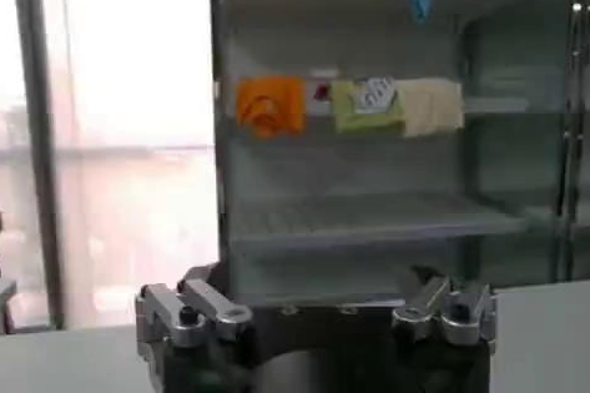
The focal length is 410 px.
Can I get the width of the cloth near (270,96)? Tell me briefly.
It's about 17.9 cm across.

What distance separates the cloth near (270,96) from the camera? Tell me briefly.
Close to 106.5 cm.

